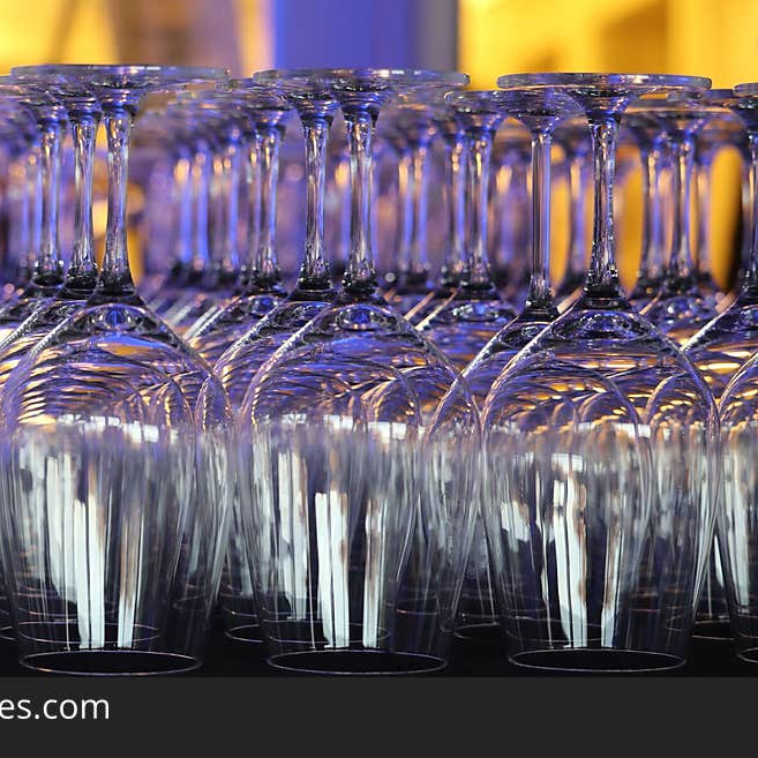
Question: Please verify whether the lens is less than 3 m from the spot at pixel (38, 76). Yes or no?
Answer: yes

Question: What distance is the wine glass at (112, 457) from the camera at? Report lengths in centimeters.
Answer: 111.5 cm

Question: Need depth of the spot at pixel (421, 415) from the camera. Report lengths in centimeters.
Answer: 111.8 cm

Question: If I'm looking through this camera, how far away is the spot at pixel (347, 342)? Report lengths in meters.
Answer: 1.128 m

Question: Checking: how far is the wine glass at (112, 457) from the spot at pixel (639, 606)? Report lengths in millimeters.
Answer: 192 mm

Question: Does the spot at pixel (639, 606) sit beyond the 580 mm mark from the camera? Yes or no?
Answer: yes

